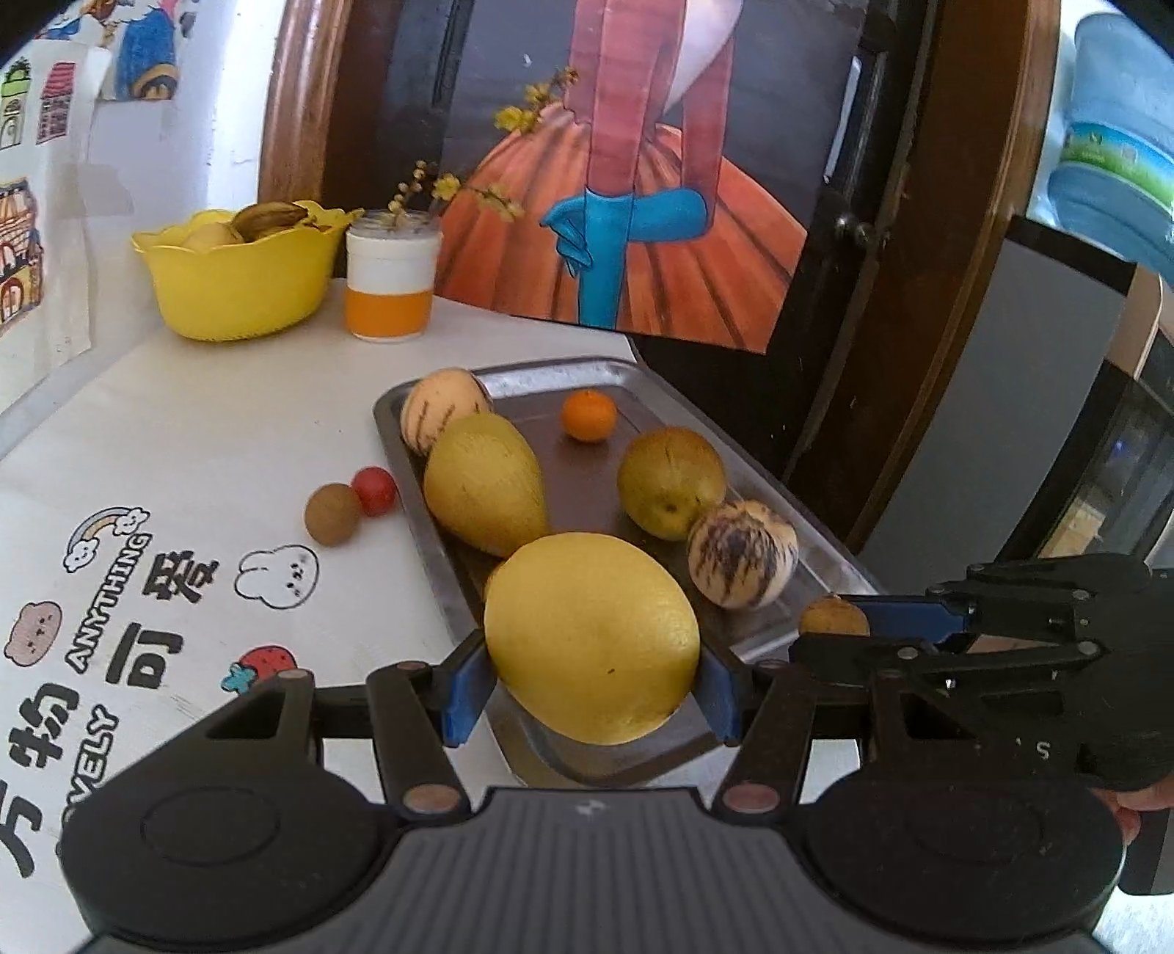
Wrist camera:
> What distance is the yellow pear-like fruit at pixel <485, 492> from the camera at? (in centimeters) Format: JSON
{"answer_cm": 22.1}
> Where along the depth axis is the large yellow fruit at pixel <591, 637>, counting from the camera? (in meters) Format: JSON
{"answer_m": 0.118}
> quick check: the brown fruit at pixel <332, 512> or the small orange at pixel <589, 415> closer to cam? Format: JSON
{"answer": "brown fruit"}
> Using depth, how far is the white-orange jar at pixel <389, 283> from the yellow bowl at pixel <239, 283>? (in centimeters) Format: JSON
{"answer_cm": 12.4}
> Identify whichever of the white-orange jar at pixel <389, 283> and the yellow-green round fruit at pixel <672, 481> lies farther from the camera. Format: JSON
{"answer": "white-orange jar"}
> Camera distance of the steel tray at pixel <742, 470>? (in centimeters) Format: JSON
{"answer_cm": 31.6}
